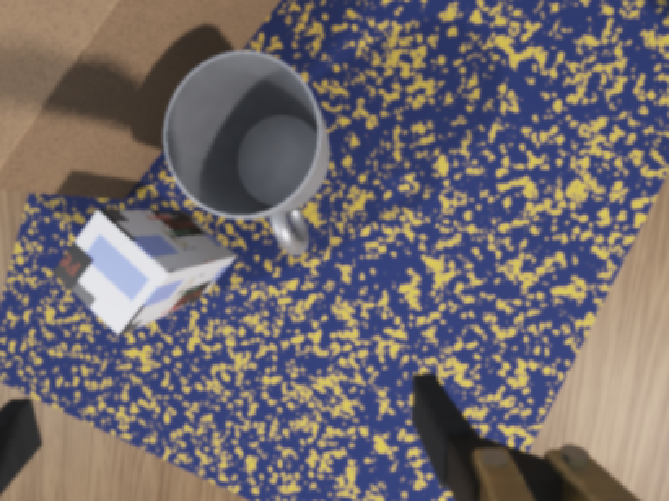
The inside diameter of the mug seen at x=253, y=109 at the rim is 8 centimeters.
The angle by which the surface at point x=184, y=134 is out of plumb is 1 degree.
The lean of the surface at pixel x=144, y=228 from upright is 0 degrees.
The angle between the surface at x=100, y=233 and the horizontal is 0 degrees.
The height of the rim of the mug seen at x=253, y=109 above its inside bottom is 10 centimeters.
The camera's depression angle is 84 degrees.
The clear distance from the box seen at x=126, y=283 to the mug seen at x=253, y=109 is 3 centimeters.
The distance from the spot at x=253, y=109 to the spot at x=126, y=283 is 16 centimeters.
